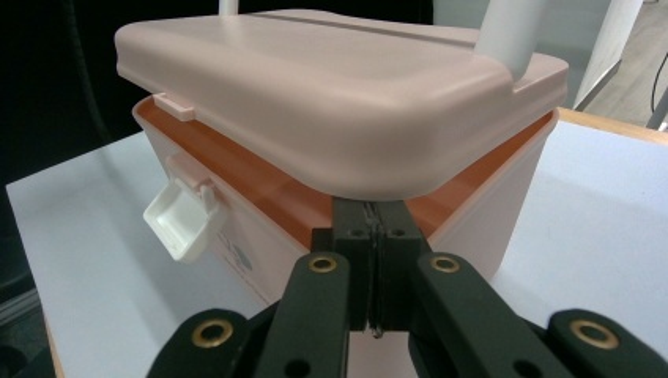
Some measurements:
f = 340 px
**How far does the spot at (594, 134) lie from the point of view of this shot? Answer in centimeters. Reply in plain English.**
From the lens, the spot at (594, 134) is about 37.3 centimeters away.

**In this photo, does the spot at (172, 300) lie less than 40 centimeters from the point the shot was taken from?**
Yes.

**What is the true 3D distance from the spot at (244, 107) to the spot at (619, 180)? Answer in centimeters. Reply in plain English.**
The spot at (619, 180) lies at a distance from the spot at (244, 107) of about 35.2 centimeters.

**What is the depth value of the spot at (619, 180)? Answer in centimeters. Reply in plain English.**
From where the picture was taken, the spot at (619, 180) is about 31.0 centimeters away.

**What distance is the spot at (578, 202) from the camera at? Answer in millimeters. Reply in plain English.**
From the lens, the spot at (578, 202) is about 294 millimeters away.

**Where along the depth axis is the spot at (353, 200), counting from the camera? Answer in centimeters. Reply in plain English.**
The spot at (353, 200) is at a depth of 9.3 centimeters.

